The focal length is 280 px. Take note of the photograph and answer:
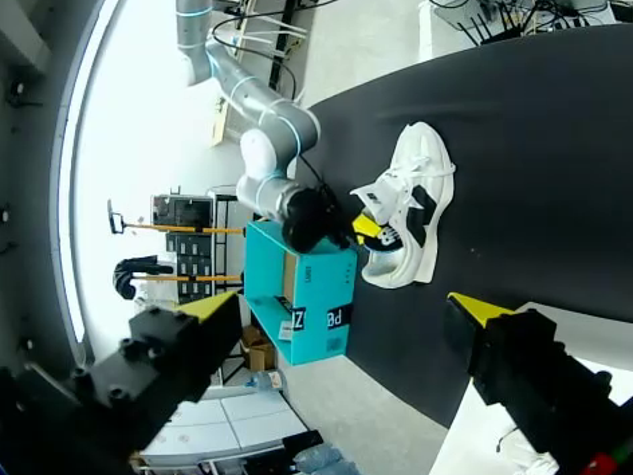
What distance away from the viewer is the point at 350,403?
6.572 ft

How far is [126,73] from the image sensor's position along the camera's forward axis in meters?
2.31

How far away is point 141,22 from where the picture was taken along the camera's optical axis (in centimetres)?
217.0

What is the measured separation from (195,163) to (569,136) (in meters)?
3.36

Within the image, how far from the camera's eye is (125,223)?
2142mm

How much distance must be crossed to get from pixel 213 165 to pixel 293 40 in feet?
6.08

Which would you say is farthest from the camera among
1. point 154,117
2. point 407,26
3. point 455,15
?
point 154,117

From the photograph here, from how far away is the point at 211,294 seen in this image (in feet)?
9.84

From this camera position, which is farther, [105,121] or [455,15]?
[105,121]

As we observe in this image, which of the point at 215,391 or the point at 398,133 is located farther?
the point at 215,391

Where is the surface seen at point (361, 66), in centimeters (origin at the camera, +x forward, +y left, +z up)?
(179.8, -31.9, 125.8)

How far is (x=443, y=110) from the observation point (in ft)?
1.41

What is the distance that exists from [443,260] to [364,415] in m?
1.95

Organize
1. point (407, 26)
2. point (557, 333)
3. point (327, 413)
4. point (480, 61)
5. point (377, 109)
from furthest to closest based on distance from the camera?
point (327, 413), point (407, 26), point (377, 109), point (480, 61), point (557, 333)

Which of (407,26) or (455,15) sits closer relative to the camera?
(455,15)

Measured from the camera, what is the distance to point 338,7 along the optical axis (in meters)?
2.01

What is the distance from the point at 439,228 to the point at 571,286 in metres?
0.25

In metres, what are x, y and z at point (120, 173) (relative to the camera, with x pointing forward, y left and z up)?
(2.602, 2.267, 0.628)

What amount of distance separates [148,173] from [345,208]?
2.95m

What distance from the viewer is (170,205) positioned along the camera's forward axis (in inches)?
104.20

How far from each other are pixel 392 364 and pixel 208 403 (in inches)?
123.92

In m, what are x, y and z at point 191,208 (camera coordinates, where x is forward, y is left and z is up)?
(2.723, 1.304, 0.264)

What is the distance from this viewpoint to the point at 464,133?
39.5cm
